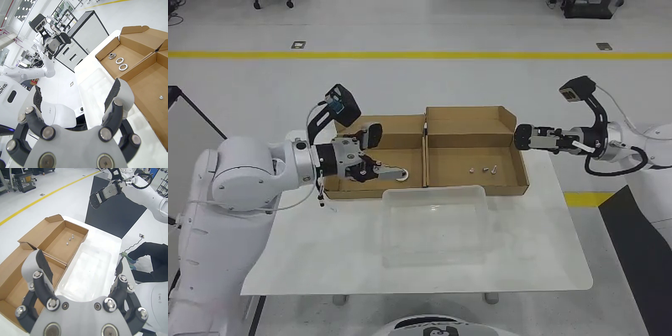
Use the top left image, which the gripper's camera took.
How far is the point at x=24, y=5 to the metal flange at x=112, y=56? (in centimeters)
Roughly 658.2 centimeters in a straight line.

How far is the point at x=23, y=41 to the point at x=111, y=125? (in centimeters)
Roughly 692.2 centimeters in a straight line.

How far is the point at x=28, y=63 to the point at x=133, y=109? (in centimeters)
Roughly 625.6 centimeters in a straight line.

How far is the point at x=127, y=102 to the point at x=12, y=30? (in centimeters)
Roughly 730.6 centimeters in a straight line.

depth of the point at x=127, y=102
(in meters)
The camera is 0.079 meters from the point at x=127, y=102.

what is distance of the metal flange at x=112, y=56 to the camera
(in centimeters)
About 58.8 centimeters from the camera.

